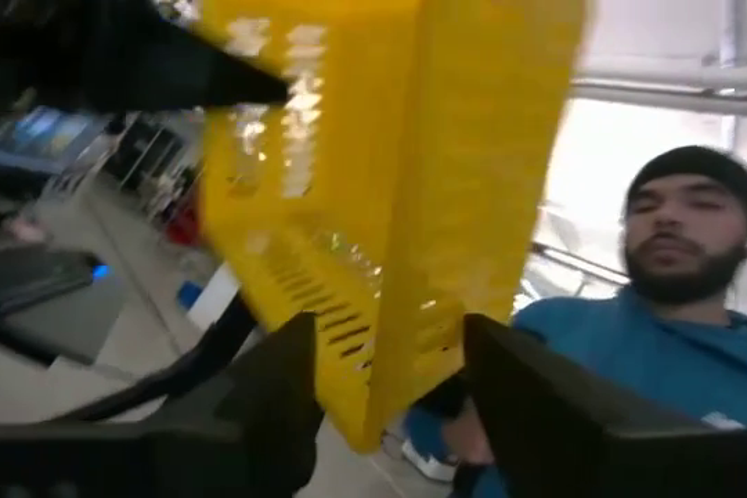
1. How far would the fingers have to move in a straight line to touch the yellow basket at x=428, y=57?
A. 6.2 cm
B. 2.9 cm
A
